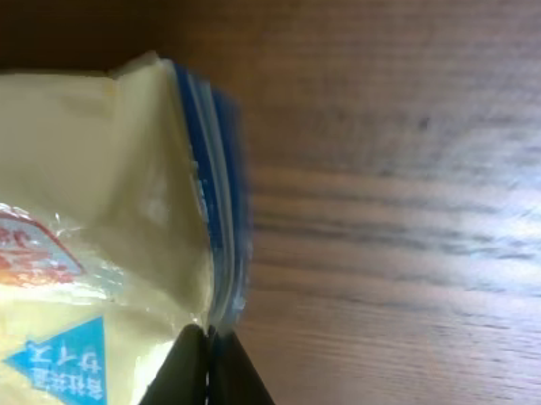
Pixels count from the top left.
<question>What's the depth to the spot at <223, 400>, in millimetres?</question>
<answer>64 mm</answer>
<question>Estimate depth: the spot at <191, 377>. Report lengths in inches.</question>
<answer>2.7 in</answer>
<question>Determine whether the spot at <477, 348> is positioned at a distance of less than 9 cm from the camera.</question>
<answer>No</answer>
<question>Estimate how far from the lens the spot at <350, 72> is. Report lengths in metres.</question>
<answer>0.079 m</answer>
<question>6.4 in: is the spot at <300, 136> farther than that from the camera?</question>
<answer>No</answer>
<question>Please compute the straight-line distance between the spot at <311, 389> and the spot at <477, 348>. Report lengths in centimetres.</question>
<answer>4.8 cm</answer>
